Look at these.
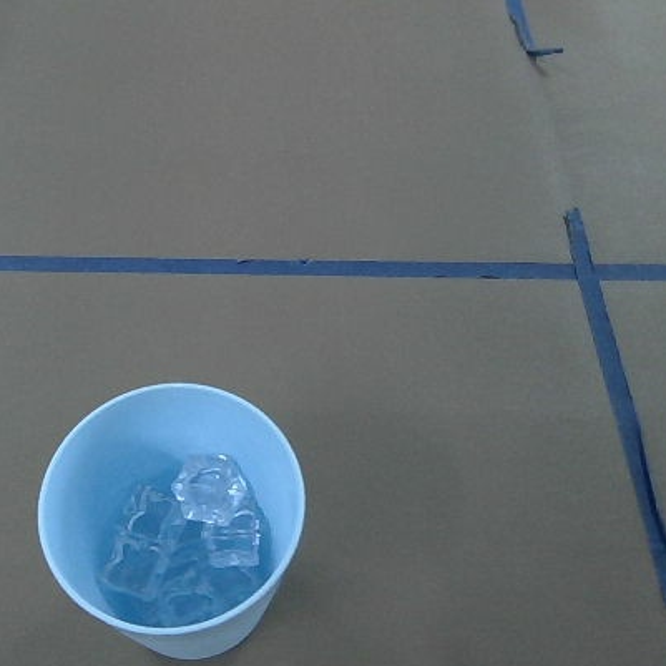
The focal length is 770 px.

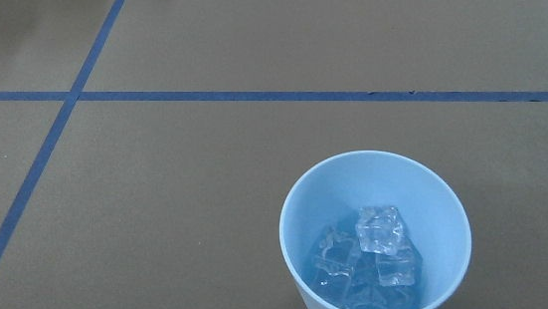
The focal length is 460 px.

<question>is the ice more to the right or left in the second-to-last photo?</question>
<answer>Left</answer>
